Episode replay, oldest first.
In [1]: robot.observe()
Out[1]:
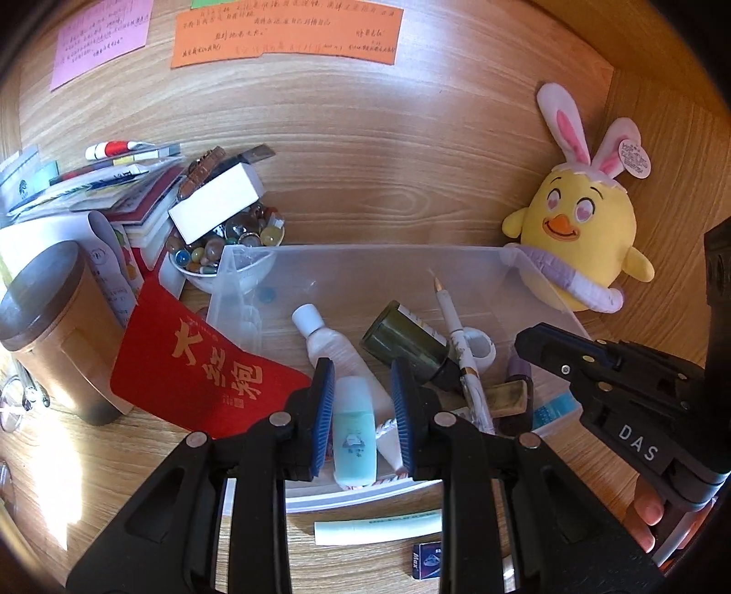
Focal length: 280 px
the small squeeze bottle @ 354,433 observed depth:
0.14 m
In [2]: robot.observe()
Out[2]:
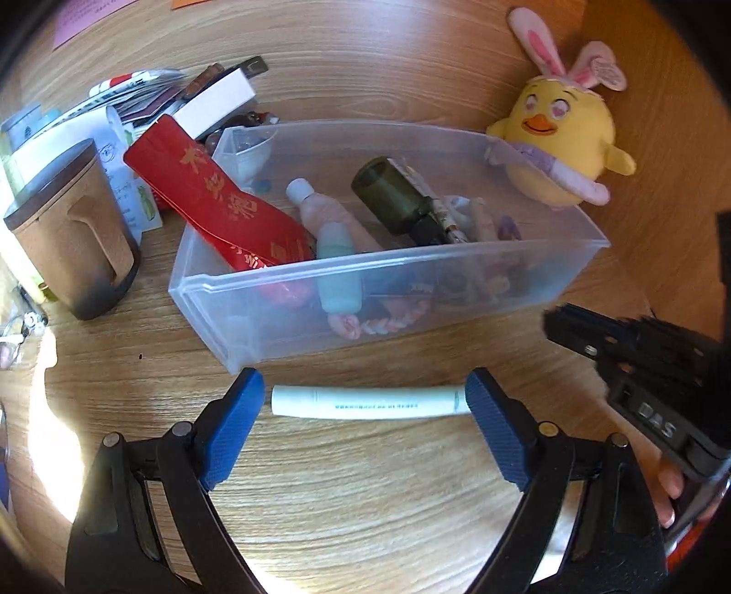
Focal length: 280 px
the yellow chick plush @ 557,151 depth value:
0.22 m
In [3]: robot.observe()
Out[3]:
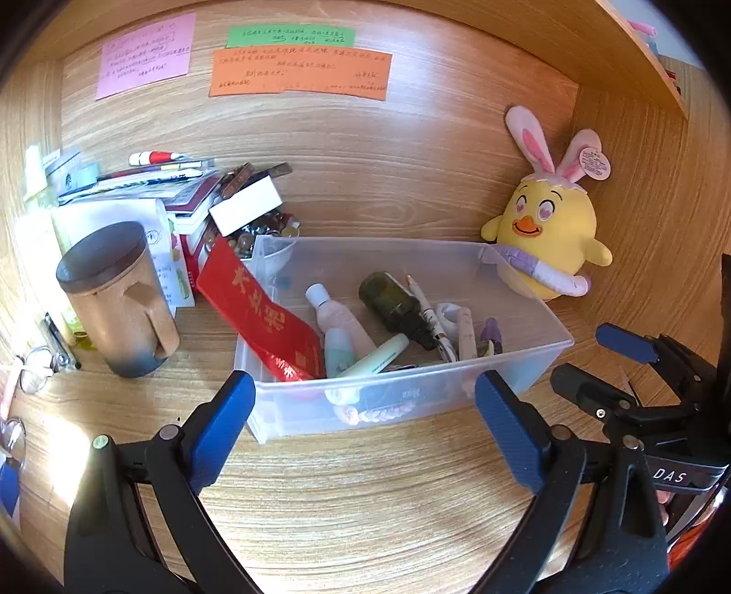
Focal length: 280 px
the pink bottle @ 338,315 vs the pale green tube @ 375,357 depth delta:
0.05 m
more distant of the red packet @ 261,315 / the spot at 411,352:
the spot at 411,352
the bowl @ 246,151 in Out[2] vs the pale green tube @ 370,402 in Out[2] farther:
the bowl
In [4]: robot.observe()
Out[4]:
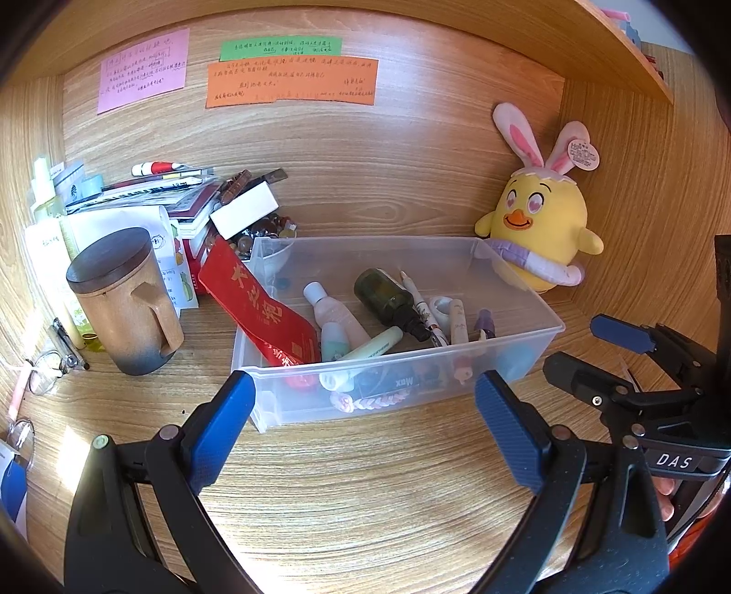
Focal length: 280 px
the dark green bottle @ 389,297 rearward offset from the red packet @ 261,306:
0.06 m
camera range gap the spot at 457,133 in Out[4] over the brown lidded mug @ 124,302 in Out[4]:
0.18 m
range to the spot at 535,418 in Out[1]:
0.16 m
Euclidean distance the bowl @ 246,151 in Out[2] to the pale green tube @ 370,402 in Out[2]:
0.20 m
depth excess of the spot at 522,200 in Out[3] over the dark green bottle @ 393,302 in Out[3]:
0.07 m
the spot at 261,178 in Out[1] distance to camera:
0.25 m
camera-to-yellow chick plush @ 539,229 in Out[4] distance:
0.29 m
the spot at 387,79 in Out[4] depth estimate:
0.27 m
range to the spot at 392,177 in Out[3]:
0.34 m
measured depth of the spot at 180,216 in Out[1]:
0.18 m
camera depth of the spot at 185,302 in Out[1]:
0.23 m
